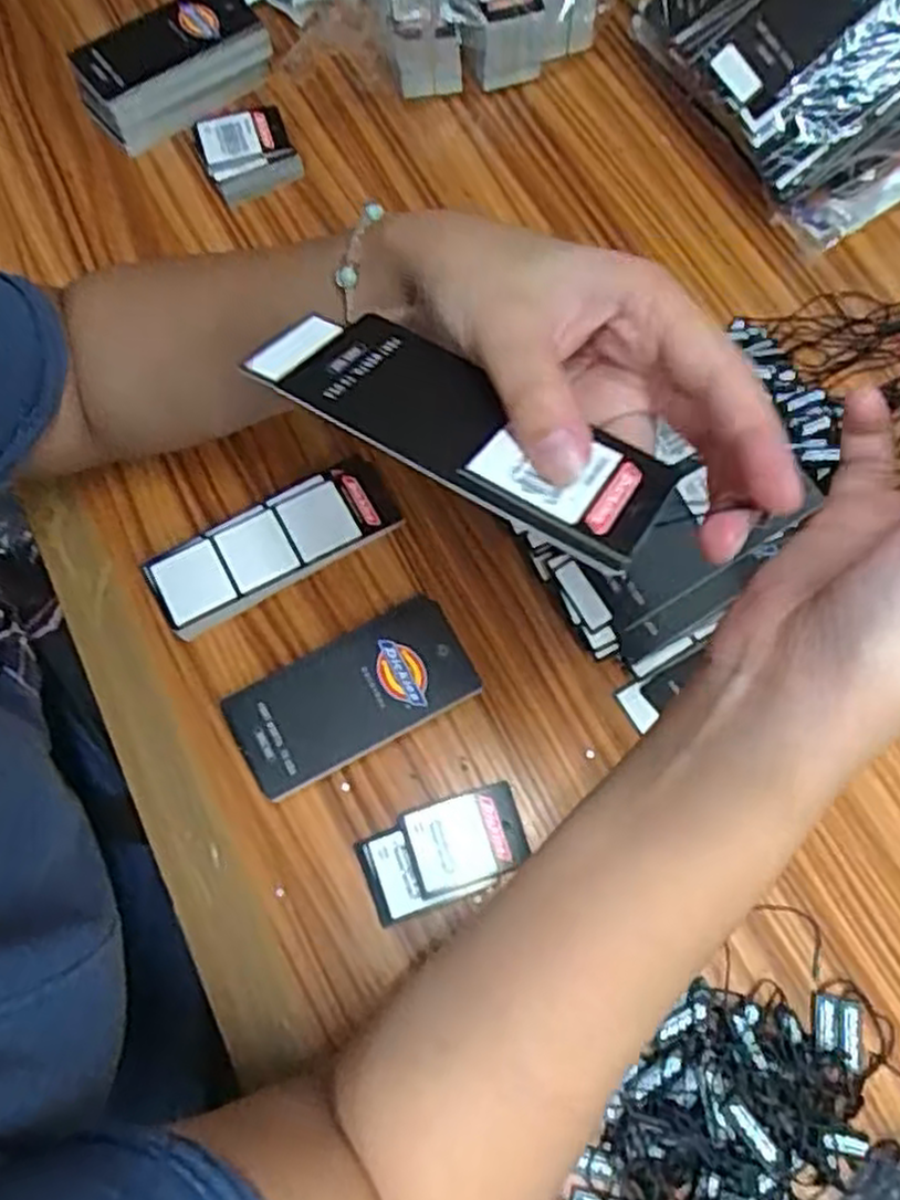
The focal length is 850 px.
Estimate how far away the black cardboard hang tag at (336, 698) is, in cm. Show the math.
Endpoints: (241, 755), (458, 639)
True size ≈ 11.4 cm
Apparent size = √((458 − 241)² + (755 − 639)²) = 246 px
Distance from the camera = focal length × true size / apparent size = 850 × 11.4 / 246 = 39.4 cm
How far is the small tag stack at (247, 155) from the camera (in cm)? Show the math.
Endpoints: (203, 169), (288, 135)
True size ≈ 5.5 cm
Apparent size = √((288 − 203)² + (169 − 135)²) = 92 px
Distance from the camera = focal length × true size / apparent size = 850 × 5.5 / 92 = 50.8 cm
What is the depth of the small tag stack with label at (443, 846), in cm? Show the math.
Endpoints: (366, 881), (522, 822)
True size ≈ 7.5 cm
Apparent size = √((522 − 366)² + (881 − 822)²) = 167 px
Distance from the camera = focal length × true size / apparent size = 850 × 7.5 / 167 = 38.2 cm
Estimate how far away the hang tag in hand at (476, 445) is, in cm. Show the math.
Endpoints: (279, 336), (649, 528)
True size ≈ 11.6 cm
Apparent size = √((649 − 279)² + (528 − 336)²) = 417 px
Distance from the camera = focal length × true size / apparent size = 850 × 11.6 / 417 = 23.6 cm
